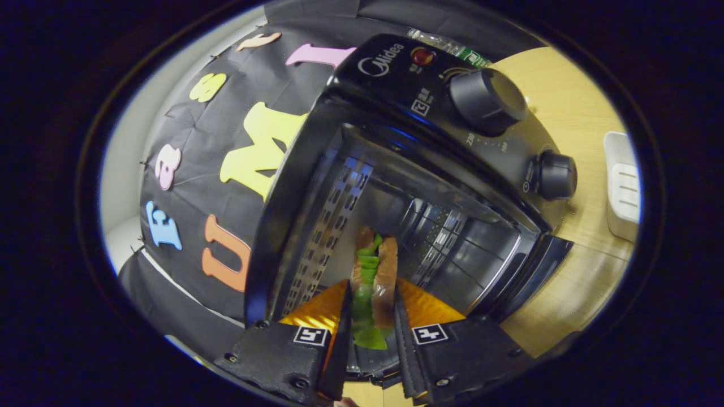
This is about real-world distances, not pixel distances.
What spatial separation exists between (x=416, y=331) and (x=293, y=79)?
747 mm

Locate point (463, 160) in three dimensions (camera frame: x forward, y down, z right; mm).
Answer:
(64, -21, 40)

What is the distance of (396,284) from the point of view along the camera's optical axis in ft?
0.40

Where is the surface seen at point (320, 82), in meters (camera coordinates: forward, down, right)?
(0.461, -0.475, -0.147)

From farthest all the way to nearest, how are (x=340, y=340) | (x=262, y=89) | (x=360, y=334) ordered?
(x=262, y=89) → (x=360, y=334) → (x=340, y=340)

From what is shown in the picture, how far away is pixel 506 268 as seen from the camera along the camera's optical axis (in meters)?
0.13

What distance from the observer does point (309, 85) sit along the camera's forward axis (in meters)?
0.46

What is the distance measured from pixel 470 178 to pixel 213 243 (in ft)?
2.65

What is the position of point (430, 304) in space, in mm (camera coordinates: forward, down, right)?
(88, 65, 39)

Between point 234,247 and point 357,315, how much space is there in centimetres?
64.3

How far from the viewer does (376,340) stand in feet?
0.29

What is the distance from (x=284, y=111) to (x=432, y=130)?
614 millimetres

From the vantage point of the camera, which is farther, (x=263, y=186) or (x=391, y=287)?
(x=263, y=186)

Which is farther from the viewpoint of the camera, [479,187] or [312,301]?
[312,301]

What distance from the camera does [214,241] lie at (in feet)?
1.72

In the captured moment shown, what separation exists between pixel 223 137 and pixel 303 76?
39.0 cm

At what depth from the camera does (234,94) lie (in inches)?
17.41

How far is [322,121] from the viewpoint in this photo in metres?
0.06

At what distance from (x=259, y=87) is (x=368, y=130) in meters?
0.73

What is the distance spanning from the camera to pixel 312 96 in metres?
0.48

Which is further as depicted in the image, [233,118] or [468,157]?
[233,118]

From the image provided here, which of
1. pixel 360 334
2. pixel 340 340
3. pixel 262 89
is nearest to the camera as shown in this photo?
pixel 340 340

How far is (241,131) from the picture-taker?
0.49 m
